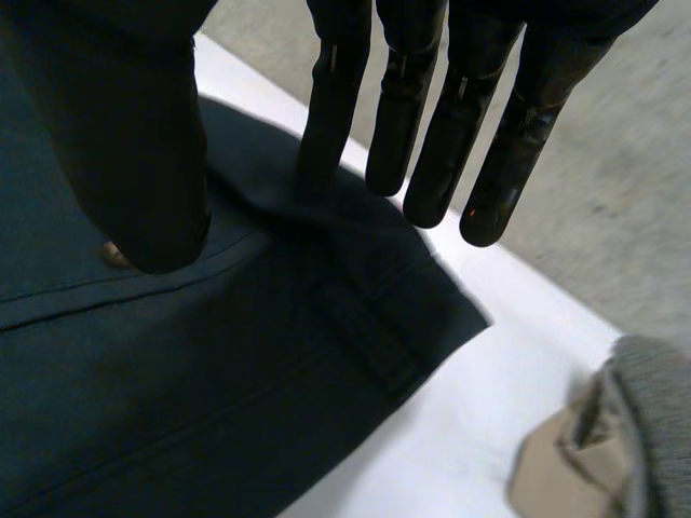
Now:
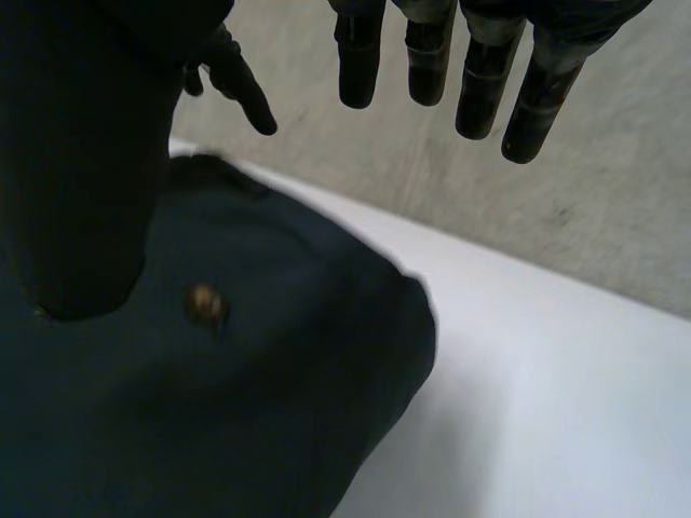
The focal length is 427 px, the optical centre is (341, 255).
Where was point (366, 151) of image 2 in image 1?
[288, 31]
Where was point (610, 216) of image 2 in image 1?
[483, 157]
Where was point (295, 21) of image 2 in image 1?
out of view
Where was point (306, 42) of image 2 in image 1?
out of view
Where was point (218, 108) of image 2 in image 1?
out of view
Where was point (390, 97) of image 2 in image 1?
out of view
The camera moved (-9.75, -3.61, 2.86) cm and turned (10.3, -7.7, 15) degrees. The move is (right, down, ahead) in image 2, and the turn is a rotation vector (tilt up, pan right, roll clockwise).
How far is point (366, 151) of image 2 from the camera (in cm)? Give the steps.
Same point in image 1: (288, 31)
Lens distortion: small
Without the rotation = (288, 31) rotated by (-10.3, 7.7, -15) degrees = (305, 135)
Parallax in x = 305 − 366 = -61 px
Pixels from centre = 305 − 341 = -36 px
Depth = (focal length × move right − pixels from centre × move ahead) ÷ parallax = (427 × (-9.75) − (-36) × 2.86) ÷ (-61) = (-4163.25 − (-102.96)) ÷ (-61) = -4060.29 ÷ (-61) = 66.6 cm
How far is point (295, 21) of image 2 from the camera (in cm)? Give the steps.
Same point in image 1: out of view, so can't triangulate
Estimated depth ≈ 66.0 cm
